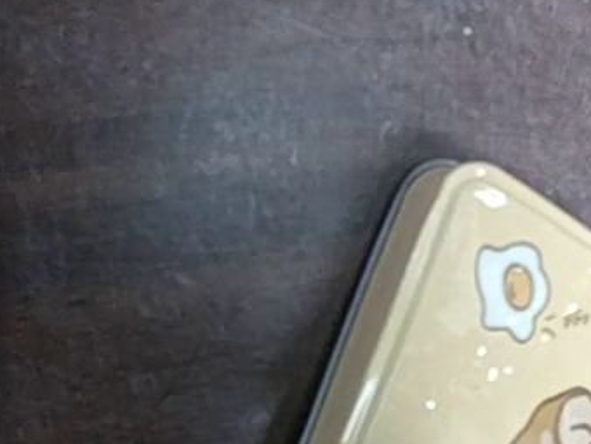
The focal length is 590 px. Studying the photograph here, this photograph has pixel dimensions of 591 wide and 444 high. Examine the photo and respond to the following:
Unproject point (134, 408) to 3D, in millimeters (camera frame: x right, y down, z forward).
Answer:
(-29, 33, 99)

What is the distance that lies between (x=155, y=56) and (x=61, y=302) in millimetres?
45

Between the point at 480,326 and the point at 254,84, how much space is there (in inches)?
2.49

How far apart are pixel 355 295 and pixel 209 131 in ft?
0.137

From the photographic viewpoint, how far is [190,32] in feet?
0.329

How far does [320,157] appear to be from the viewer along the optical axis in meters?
0.109

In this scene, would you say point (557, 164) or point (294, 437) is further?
point (557, 164)

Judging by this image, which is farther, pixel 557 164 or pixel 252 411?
pixel 557 164

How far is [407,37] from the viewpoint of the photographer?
0.115 metres

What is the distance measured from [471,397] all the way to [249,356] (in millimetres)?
45

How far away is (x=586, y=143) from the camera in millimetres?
134

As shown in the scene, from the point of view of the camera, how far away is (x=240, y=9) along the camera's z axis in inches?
4.06

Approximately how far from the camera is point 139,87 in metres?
0.098

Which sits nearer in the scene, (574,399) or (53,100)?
(53,100)

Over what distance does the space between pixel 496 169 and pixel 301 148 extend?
38 millimetres

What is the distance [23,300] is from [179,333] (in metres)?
0.028

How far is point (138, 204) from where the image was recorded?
98 millimetres

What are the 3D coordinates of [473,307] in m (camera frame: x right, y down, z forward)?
(0.035, 0.016, 0.109)

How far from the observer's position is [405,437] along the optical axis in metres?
0.105

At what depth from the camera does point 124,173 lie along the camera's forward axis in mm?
97

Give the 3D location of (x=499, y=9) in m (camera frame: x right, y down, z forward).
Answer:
(0.045, -0.050, 0.123)
